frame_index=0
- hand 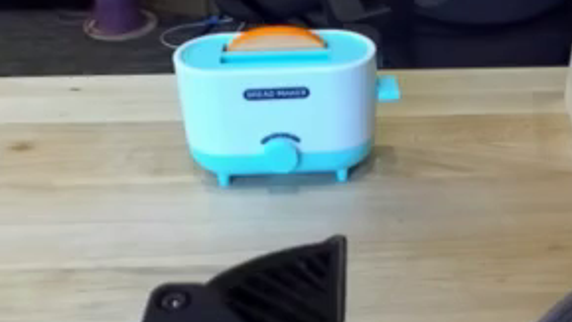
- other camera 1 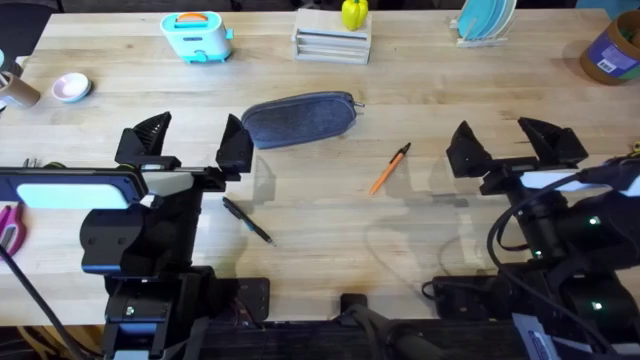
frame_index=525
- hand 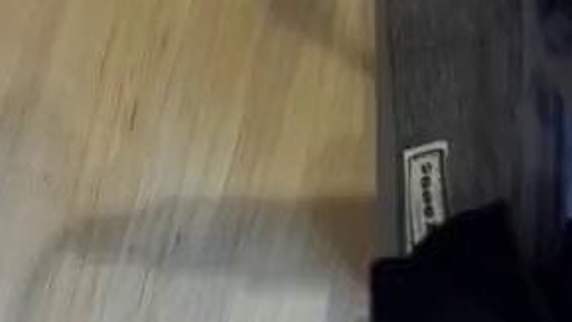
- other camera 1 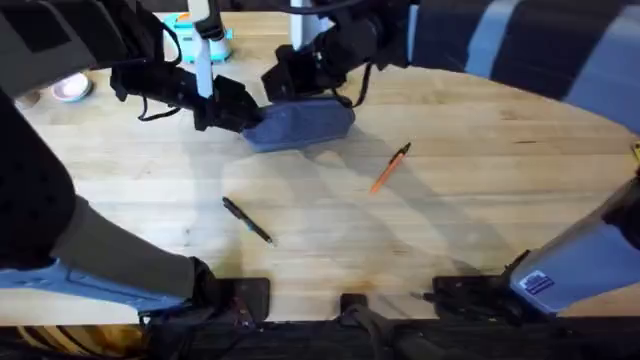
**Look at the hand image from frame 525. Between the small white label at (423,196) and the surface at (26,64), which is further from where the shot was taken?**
The surface at (26,64)

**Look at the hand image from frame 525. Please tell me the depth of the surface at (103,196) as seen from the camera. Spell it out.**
Twenty-eight centimetres

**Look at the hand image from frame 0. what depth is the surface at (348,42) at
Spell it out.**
Fifty-one centimetres

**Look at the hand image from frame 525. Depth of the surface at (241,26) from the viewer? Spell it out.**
Twenty-eight centimetres

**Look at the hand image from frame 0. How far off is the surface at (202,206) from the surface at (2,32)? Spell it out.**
Two hundred forty-nine centimetres

